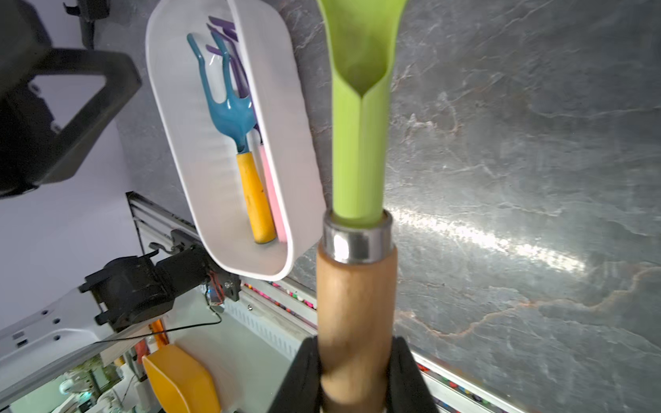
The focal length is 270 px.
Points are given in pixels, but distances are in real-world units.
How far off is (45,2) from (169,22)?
446 mm

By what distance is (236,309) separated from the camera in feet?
1.553

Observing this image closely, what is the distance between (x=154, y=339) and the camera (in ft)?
2.639

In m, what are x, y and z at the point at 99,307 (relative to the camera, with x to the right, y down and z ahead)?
(-0.294, 0.120, 0.366)

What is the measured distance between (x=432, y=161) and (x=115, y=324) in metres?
0.423

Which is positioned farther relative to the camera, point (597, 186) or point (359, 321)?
point (597, 186)

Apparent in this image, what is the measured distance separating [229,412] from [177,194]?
491 mm

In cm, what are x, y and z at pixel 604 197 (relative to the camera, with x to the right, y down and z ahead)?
(15.8, -0.5, 14.2)

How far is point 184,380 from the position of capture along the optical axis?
2.005 feet

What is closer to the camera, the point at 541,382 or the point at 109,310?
the point at 541,382

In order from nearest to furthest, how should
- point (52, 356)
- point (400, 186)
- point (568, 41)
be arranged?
1. point (568, 41)
2. point (400, 186)
3. point (52, 356)

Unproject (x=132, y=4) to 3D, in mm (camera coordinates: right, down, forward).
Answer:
(-286, -273, 407)

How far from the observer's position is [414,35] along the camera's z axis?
0.594 ft

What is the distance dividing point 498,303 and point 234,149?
0.313 meters

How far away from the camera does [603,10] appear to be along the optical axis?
0.123 metres

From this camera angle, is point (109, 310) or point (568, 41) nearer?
point (568, 41)

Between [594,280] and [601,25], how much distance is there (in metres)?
0.136

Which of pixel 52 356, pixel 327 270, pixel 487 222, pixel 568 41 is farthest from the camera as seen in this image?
pixel 52 356

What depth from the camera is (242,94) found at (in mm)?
293

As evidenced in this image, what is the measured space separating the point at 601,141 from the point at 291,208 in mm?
204

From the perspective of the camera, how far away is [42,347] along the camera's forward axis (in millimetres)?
328

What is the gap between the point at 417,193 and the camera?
0.212m

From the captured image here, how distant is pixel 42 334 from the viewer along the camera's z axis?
331mm
